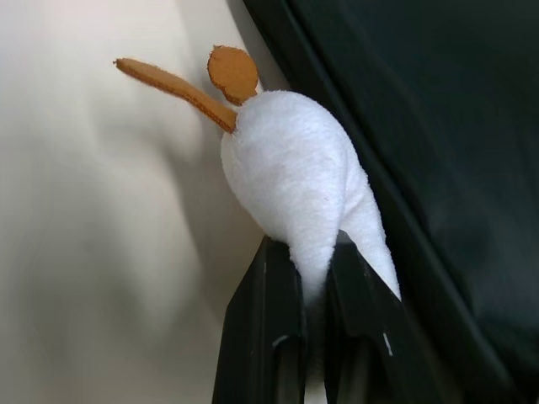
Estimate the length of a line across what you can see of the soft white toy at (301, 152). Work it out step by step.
Real size ≈ 3.2 cm
Edges: (236, 197), (341, 126)
Size in the image = sqrt((341 - 236)^2 + (197 - 126)^2) = 127 px
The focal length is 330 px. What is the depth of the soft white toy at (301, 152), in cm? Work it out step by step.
Depth = focal length * real size / size in the image = 330 * 3.2 / 127 = 8.3 cm
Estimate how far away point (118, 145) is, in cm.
11.0
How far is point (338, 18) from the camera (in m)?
0.13
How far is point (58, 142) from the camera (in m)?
0.10
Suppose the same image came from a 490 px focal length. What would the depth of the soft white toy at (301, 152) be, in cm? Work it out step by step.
Depth = focal length * real size / size in the image = 490 * 3.2 / 127 = 12.3 cm
